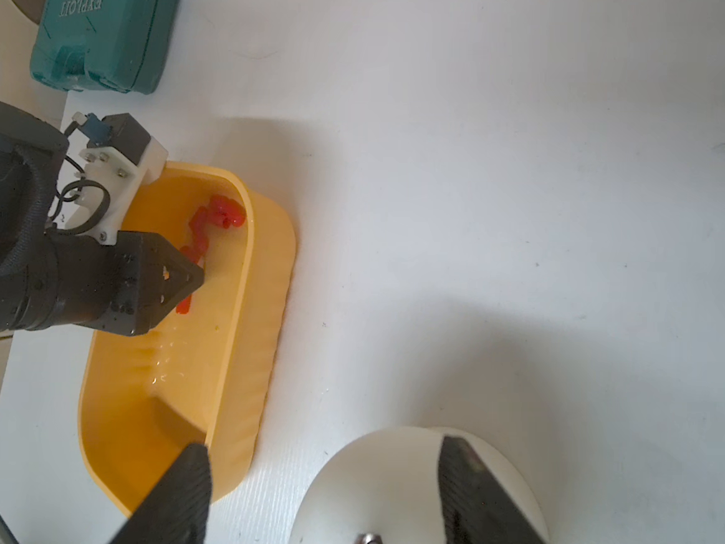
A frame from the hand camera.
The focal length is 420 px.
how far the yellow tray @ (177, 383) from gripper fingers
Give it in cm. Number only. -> 33.3
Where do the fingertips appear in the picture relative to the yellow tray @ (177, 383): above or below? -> below
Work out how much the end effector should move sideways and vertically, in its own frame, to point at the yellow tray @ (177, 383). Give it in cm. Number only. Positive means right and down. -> [-13.3, 20.6]
